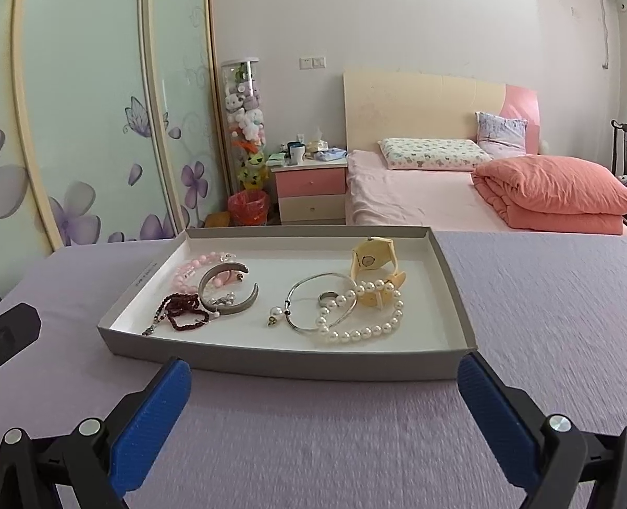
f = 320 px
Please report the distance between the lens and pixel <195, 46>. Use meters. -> Pixel <195, 46> sits about 1.624 meters away.
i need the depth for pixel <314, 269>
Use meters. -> Estimated at 0.368 meters.
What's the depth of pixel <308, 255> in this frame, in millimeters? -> Close to 392 millimeters.
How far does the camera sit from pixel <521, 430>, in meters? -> 0.059 meters.
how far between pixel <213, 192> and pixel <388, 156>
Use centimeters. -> Looks like 114.9 centimeters.
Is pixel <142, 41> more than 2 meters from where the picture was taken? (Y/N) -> N.
